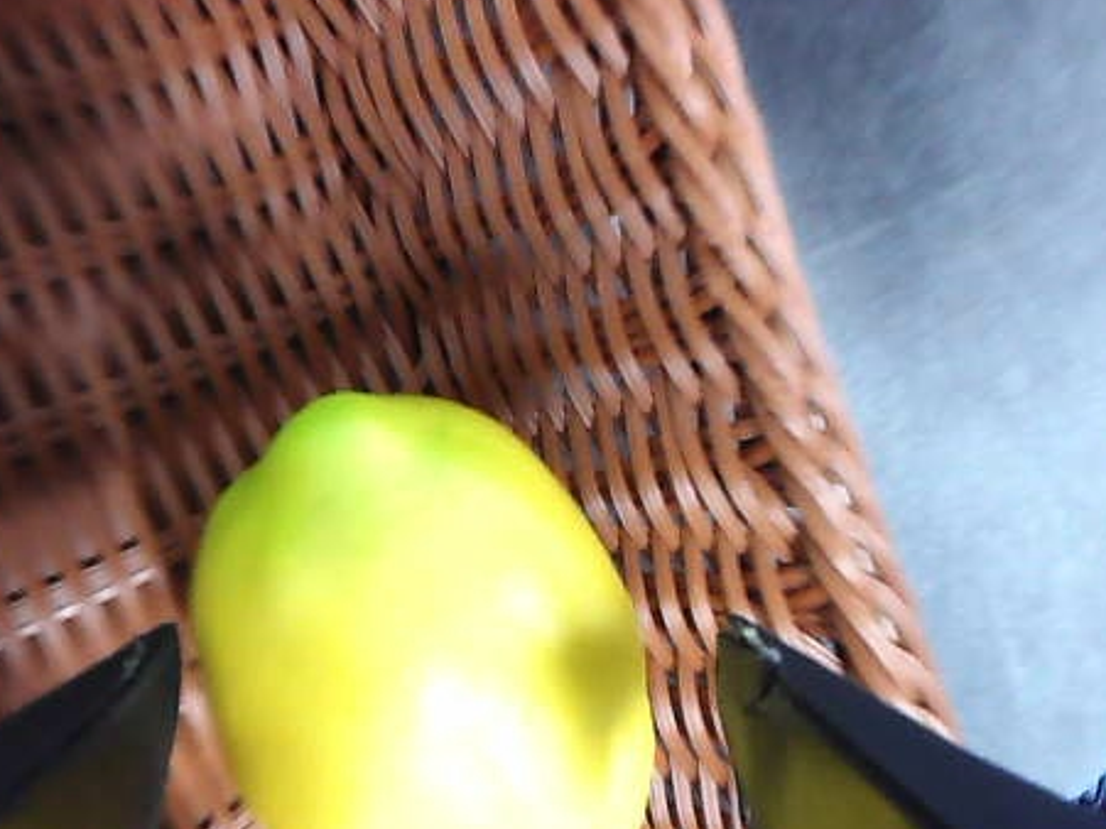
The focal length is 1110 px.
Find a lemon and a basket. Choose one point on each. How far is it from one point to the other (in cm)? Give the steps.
Lemon: pixel (420, 668), depth ≈ 12.2 cm
Basket: pixel (141, 212), depth ≈ 16.4 cm
Offset across the image ≈ 7.2 cm
Depth offset = 16.4 − 12.2 = 4.2 cm
Straight-line distance = √(offset across the image² + depth offset²) = √(7.2² + 4.2²) = 8.3 cm
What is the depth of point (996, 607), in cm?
25.1
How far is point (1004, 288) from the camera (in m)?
0.248
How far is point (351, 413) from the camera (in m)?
0.133
